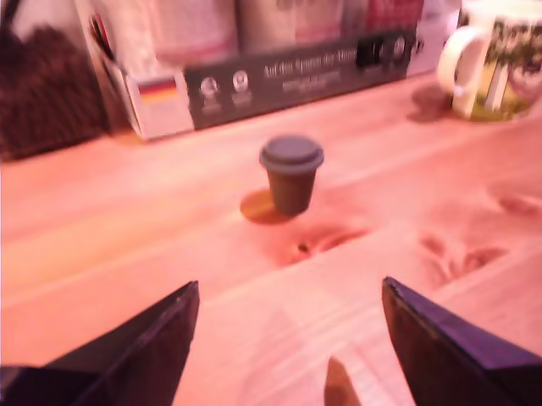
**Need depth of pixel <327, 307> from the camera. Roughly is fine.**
About 17 cm from the camera.

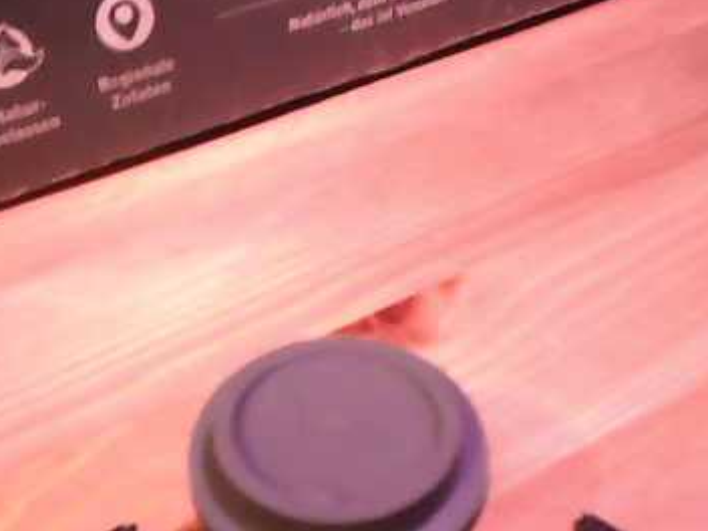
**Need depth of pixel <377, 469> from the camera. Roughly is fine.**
About 10 cm from the camera.

